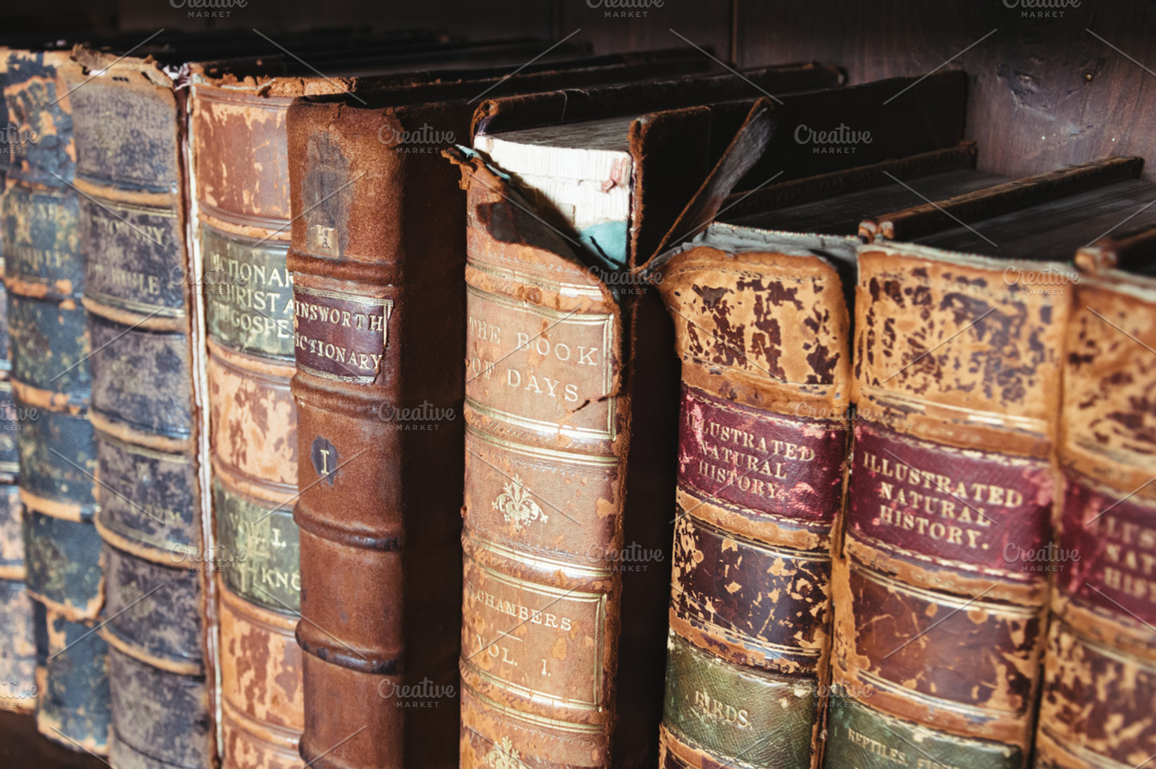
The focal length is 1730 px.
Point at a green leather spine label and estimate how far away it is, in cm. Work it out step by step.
Location: (248, 294)
Edge pixels: (211, 227), (272, 356)
Span in pixels = sqrt((272 - 211)^2 + (356 - 227)^2) = 143 px
Real span: about 4.5 cm
Depth = focal length * real span / span in pixels = 1730 * 4.5 / 143 = 54.4 cm
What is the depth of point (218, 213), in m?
0.539
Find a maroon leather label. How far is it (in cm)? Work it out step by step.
Location: (947, 501)
Edge pixels: (852, 480), (1048, 524)
Span in pixels = sqrt((1048 - 852)^2 + (524 - 480)^2) = 201 px
Real span: about 4.7 cm
Depth = focal length * real span / span in pixels = 1730 * 4.7 / 201 = 40.5 cm
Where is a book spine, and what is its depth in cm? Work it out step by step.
Location: (147, 408)
Edge pixels: (124, 61), (164, 761)
Span in pixels = sqrt((164 - 124)^2 + (761 - 61)^2) = 701 px
Real span: about 23.9 cm
Depth = focal length * real span / span in pixels = 1730 * 23.9 / 701 = 59.0 cm
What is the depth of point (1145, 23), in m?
0.512
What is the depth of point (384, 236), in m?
0.470
